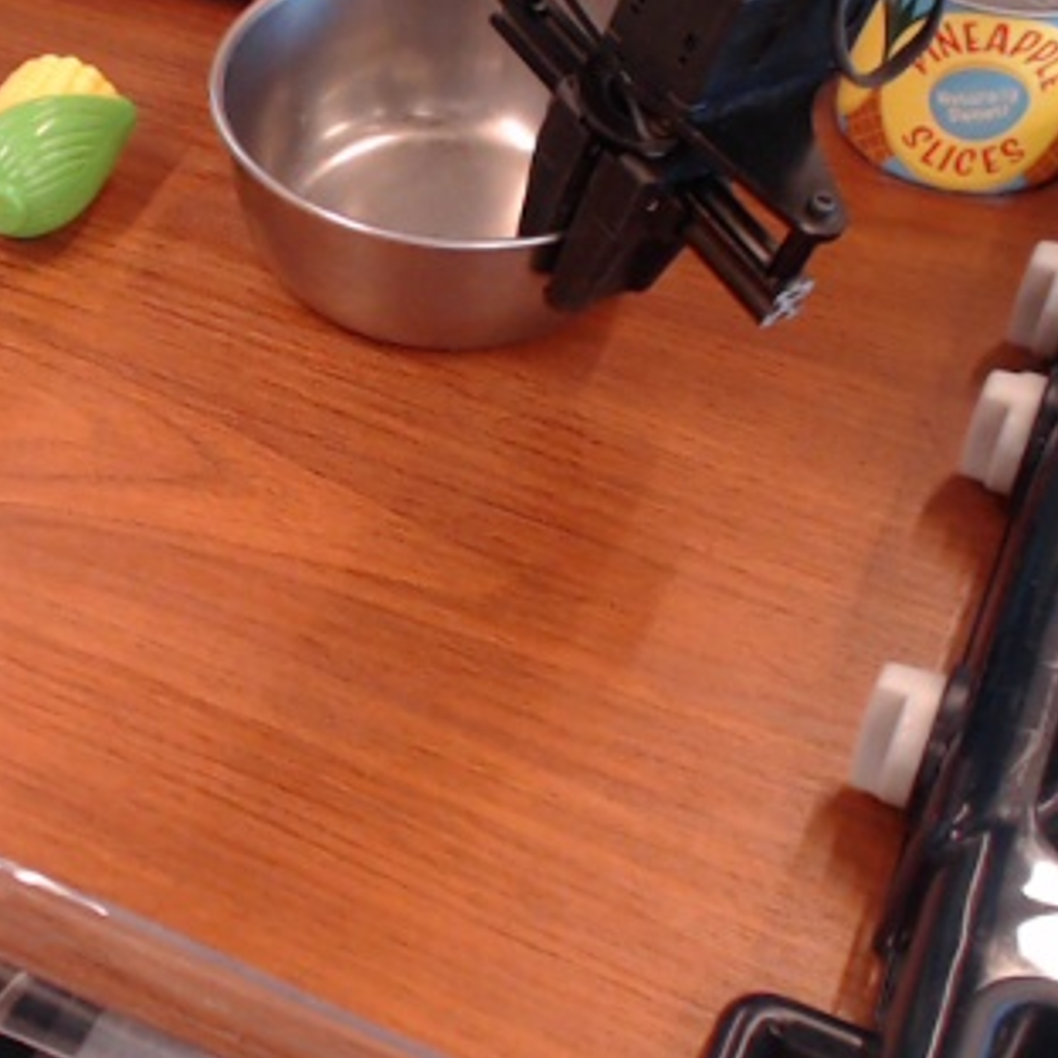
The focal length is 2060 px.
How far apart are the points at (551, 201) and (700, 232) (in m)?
0.039
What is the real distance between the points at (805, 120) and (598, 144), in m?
0.045
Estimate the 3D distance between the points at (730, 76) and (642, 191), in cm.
3.0
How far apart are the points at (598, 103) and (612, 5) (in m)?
0.021
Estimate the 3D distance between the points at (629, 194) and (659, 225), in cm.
1.0
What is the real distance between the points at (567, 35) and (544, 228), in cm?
4.4
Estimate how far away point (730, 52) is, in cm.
41.6
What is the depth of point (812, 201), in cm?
41.6
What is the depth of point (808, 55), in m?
0.433
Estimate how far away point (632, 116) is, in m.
0.450
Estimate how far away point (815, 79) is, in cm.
44.2
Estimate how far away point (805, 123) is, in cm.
43.1
